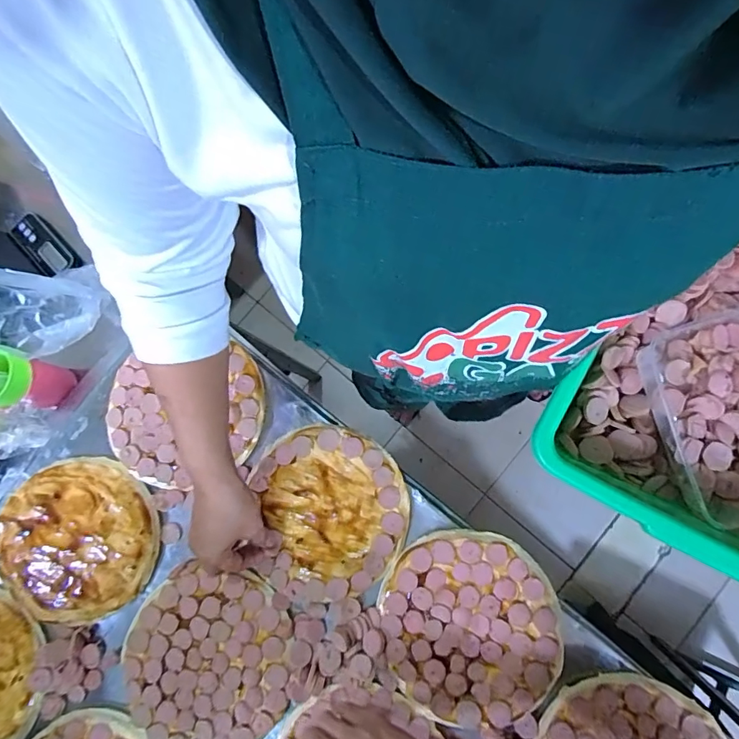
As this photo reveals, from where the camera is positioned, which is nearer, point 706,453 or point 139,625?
point 706,453

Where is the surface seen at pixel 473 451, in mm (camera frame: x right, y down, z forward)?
(305, 237, 1329)

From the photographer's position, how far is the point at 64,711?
59.0cm

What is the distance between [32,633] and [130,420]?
0.926 ft

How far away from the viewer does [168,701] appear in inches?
21.59

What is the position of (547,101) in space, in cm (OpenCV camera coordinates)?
(6.3, -9.4, 15.6)

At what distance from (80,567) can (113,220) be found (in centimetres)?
48.6

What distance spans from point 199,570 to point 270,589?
0.090 meters

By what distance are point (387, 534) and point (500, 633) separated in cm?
15.9

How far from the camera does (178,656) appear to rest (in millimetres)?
556

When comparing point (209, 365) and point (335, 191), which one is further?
point (209, 365)

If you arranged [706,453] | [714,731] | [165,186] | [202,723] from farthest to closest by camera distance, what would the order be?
[202,723] → [714,731] → [706,453] → [165,186]

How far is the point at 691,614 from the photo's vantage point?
48.26 inches

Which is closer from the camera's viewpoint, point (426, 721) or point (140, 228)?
point (140, 228)

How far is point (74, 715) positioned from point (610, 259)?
0.752 m

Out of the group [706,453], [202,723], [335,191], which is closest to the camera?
[335,191]

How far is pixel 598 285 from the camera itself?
22.5 cm

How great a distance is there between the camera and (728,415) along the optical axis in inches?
15.46

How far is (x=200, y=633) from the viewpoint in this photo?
0.557 m

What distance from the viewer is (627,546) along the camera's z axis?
1252 millimetres

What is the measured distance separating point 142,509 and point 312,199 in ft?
1.723

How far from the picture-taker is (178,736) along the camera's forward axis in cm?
54.3

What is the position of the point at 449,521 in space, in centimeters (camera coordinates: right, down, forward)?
(9.9, 18.3, 55.4)
